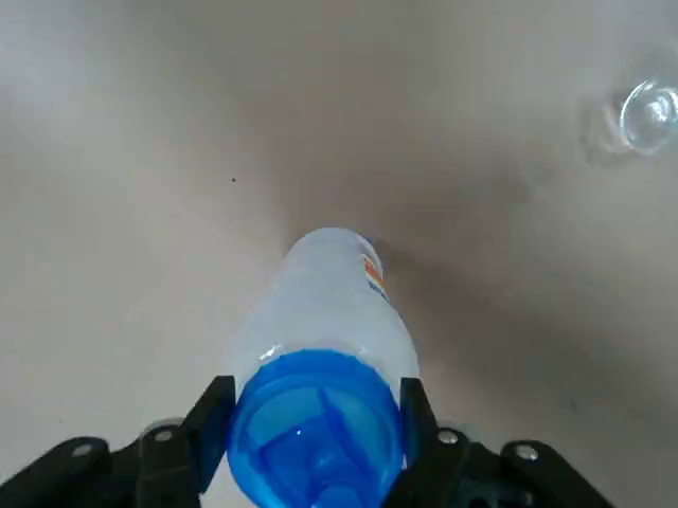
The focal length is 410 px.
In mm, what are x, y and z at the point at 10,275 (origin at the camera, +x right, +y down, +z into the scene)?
(-303, 15, 373)

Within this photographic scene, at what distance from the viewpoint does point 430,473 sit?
86mm

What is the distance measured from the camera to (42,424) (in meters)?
0.405

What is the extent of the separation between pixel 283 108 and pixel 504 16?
0.196 m

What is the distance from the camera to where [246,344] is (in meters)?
0.149

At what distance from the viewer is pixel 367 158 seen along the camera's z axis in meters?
0.357

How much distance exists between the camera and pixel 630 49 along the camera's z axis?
33.9 cm

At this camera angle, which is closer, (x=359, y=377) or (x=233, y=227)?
(x=359, y=377)

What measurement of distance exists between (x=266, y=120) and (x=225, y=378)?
263mm

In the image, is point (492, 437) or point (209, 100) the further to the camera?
point (492, 437)

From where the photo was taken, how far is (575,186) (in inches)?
14.35

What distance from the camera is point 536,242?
376 millimetres

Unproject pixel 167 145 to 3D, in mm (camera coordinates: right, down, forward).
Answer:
(-149, -99, 352)

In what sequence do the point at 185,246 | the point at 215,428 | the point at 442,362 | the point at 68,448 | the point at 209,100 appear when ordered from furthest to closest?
the point at 442,362
the point at 185,246
the point at 209,100
the point at 215,428
the point at 68,448

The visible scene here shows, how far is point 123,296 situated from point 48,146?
0.473 feet

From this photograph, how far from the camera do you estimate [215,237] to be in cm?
37.0

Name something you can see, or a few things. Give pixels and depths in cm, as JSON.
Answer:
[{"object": "drink bottle", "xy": [329, 303], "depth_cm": 16.1}]

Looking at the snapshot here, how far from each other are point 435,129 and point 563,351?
248 millimetres
